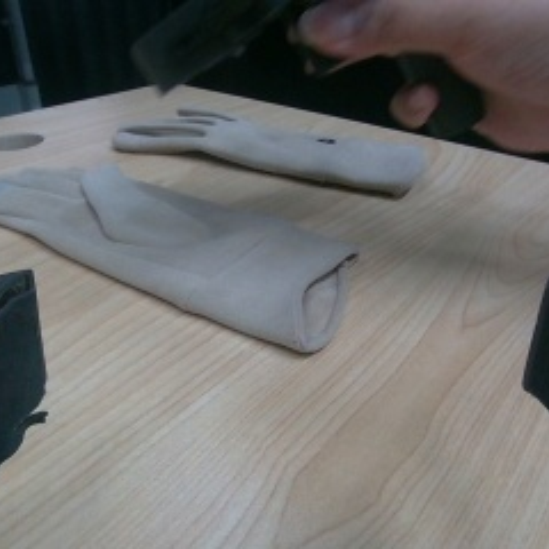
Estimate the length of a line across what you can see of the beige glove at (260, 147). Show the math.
Actual size: about 23.8 cm
Endpoints: (129, 126), (423, 173)
Apparent size = sqrt((423 - 129)^2 + (173 - 126)^2) = 298 px
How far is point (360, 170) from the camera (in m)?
0.342
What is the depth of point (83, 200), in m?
0.308
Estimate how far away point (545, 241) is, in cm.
27.6
